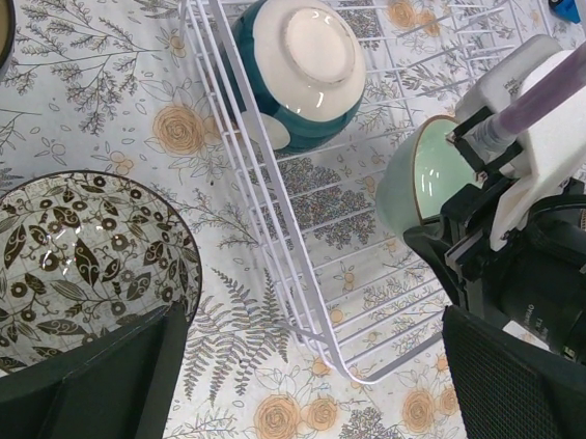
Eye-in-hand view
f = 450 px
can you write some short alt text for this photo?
a robot gripper holds a pale green dish over a white wire rack on a floral tablecloth.
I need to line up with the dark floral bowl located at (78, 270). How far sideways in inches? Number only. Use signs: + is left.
6
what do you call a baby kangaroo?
a joey
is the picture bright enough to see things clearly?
yes, it's well lit
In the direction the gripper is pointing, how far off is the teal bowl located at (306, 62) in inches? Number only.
8
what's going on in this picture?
a black and white robot gripper is holding a pale green dish at a white wire rack with a teal bowl in it, and a leaf-and-flower patterned dish sits on the floral cloth beside it.
